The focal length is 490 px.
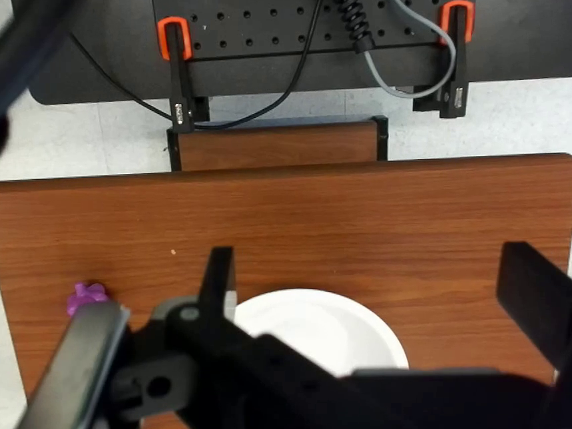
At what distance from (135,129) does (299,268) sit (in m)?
0.833

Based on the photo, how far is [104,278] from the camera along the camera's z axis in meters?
0.509

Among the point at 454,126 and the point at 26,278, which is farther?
the point at 454,126

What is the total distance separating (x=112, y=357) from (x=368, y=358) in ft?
1.440

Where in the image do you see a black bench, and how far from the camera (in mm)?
(551, 26), 444 mm

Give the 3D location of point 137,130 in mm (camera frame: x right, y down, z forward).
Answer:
(-364, -205, 1196)

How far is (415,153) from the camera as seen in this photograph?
119.5 cm

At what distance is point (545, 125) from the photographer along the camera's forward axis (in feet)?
3.907

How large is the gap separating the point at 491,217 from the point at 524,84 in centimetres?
82.6

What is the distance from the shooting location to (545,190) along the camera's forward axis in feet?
1.546

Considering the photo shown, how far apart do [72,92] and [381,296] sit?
374mm

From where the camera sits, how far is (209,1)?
0.440 m

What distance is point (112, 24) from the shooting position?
45.5cm

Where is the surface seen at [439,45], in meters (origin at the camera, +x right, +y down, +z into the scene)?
(0.142, -0.156, 0.450)

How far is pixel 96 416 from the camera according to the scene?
0.085 meters

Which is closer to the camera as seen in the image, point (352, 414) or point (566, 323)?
point (352, 414)

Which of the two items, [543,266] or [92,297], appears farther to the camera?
[92,297]

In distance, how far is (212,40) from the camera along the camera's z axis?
0.454m
